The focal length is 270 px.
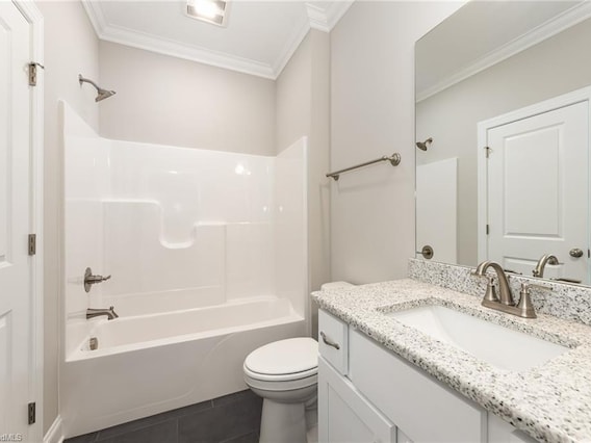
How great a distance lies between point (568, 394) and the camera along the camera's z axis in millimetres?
402

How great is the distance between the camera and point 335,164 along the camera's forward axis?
1.95m

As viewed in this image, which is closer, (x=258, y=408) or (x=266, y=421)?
(x=266, y=421)

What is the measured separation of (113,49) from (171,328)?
232cm

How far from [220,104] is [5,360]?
88.2 inches

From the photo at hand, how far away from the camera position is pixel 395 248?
4.56ft

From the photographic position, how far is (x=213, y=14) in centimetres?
198

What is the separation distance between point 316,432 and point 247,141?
237 cm

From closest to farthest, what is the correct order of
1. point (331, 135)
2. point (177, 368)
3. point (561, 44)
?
point (561, 44)
point (177, 368)
point (331, 135)

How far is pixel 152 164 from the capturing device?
235cm

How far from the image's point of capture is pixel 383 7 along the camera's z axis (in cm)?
145

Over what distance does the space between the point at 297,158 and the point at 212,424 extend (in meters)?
1.84

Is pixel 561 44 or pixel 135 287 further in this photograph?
pixel 135 287

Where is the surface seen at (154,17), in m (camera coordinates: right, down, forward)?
(-1.05, -1.53, 2.06)

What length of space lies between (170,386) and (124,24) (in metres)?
2.65

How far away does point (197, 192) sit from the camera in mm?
2470

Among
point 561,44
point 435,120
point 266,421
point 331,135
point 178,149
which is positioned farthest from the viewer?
point 178,149

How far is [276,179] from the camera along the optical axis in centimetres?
265

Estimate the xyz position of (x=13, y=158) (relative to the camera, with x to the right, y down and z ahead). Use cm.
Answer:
(-113, -25, 113)

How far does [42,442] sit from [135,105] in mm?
2245

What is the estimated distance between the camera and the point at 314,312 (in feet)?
6.53

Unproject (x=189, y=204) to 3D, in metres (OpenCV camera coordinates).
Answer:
(-0.94, -0.15, 2.44)

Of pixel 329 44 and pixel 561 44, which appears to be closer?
pixel 561 44
